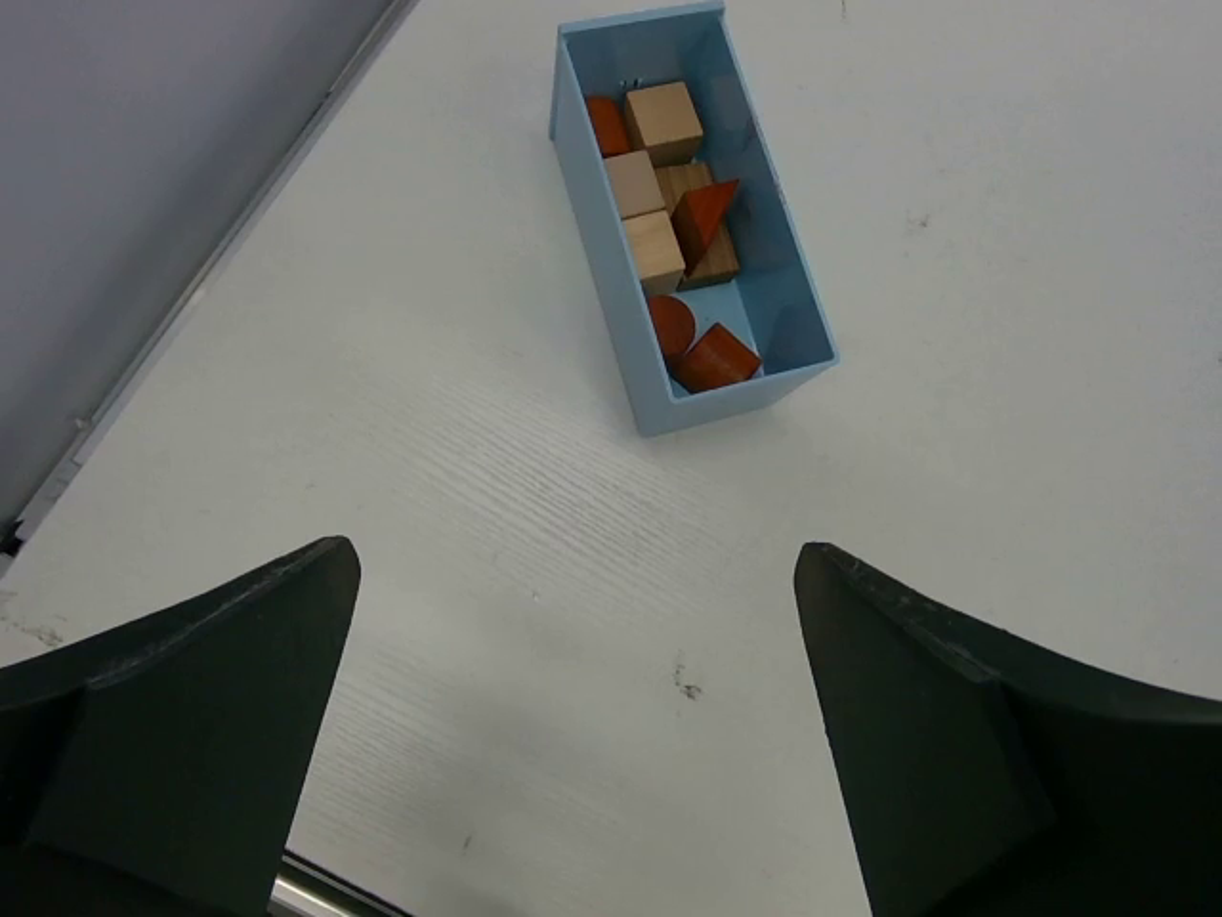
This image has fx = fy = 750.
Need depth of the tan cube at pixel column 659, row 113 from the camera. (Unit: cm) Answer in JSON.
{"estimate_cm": 35.7}
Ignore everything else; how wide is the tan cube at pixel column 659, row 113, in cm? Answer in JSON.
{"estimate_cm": 3.4}
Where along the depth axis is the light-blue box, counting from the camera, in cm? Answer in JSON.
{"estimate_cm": 33.7}
